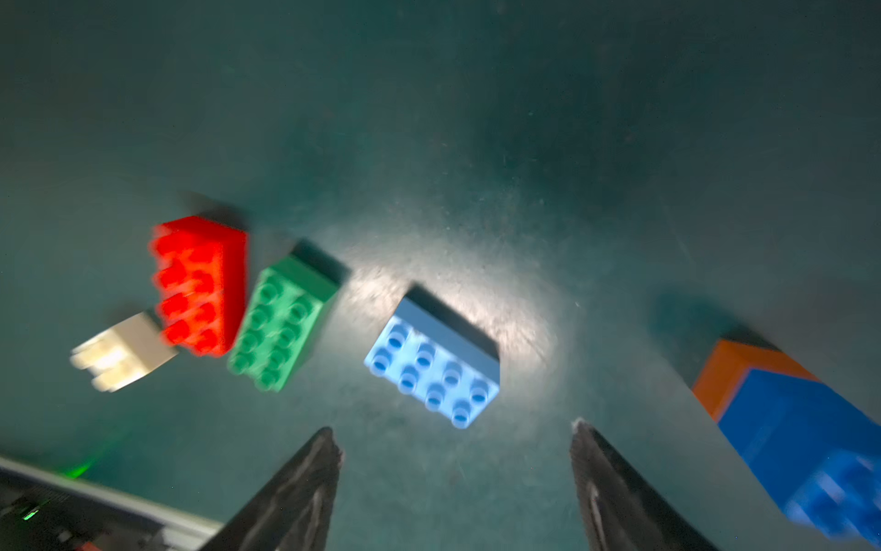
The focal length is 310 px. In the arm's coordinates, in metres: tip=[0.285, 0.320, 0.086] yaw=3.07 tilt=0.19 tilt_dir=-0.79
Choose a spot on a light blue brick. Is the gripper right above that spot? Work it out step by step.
Light blue brick: pixel (436, 366)
Spot straight below the gripper: (464, 321)
Gap right in the picture ≈ -0.012 m
Gap up in the picture ≈ -0.013 m
Picture right, in the arm's axes = (cos(yaw), sin(yaw)) = (cos(3.07), sin(3.07)) = (-0.997, 0.072)
Picture up, in the arm's axes = (-sin(yaw), cos(yaw)) = (-0.072, -0.997)
Move = gap right * picture right + gap up * picture up = -0.012 * (-0.997, 0.072) + (-0.013) * (-0.072, -0.997) = (0.013, 0.012) m
Target = tip + move = (0.285, 0.320) + (0.013, 0.012) = (0.298, 0.332) m
Length of the move = sqrt(0.013^2 + 0.012^2) = 0.018 m
Lined up (within 0.02 m)? 0.018 < 0.02, so yes
